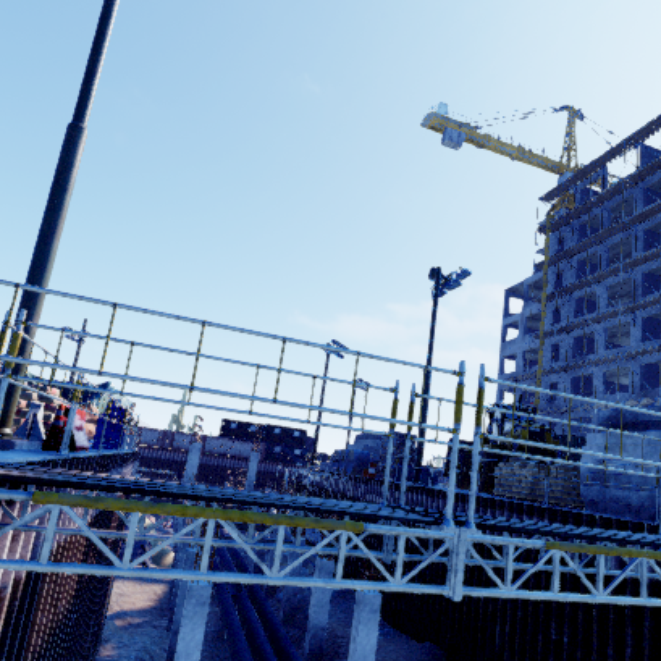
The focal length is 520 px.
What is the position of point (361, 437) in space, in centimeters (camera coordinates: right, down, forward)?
(271, 923, 4340)

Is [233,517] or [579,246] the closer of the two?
[233,517]

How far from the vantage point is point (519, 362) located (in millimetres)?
57025

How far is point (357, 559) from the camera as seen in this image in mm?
27728

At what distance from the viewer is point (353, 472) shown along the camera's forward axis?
110 ft

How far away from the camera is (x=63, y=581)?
8.38 m

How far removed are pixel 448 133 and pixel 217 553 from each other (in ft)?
200

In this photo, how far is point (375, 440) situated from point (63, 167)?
3406 centimetres

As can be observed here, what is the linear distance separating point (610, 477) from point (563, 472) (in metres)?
2.34

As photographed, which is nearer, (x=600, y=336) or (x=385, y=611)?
(x=385, y=611)

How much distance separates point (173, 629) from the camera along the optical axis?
58.2ft

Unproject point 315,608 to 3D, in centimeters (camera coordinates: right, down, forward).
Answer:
(-52, 1068, 1912)

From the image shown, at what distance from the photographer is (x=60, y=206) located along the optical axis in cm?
951

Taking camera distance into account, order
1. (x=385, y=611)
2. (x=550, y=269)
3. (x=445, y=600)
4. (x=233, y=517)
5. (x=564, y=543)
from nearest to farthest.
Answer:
(x=233, y=517), (x=564, y=543), (x=445, y=600), (x=385, y=611), (x=550, y=269)

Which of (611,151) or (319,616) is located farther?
(611,151)

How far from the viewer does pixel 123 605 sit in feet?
85.2

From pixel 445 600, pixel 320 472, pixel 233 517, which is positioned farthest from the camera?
pixel 320 472

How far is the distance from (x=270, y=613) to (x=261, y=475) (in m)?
47.1

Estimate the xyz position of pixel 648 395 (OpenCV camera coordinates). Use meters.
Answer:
(25.38, 5.24, 39.39)

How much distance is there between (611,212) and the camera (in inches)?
1985

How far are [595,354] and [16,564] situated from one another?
165 ft

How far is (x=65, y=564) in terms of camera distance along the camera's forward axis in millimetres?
3370

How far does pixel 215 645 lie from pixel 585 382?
1631 inches
